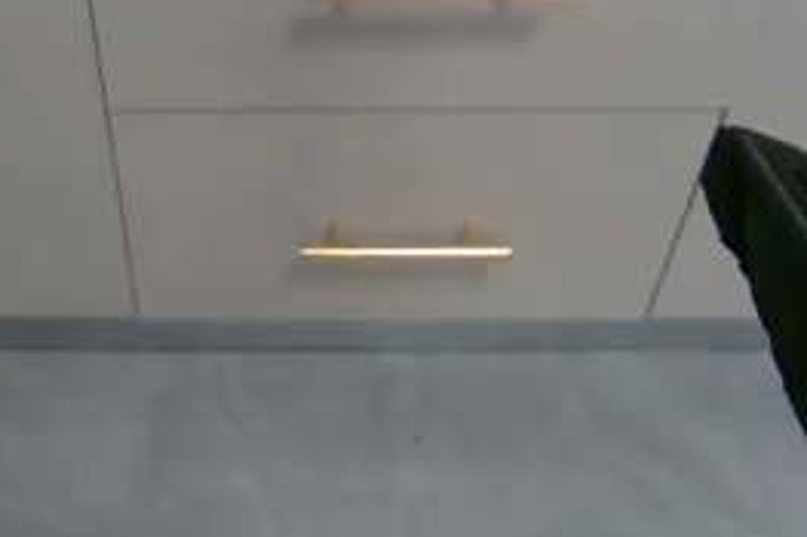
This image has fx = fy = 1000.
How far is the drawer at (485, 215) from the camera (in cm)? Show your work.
Real size ≈ 41.7 cm
Edge pixels: (127, 217), (683, 214)
Size in the image = √((683 − 127)² + (217 − 214)²) = 556 px
Distance from the camera = focal length × real size ÷ size in the image = 1000 × 41.7 ÷ 556 = 75.0 cm
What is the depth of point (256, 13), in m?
0.616
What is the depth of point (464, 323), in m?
0.861
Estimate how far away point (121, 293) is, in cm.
81.2
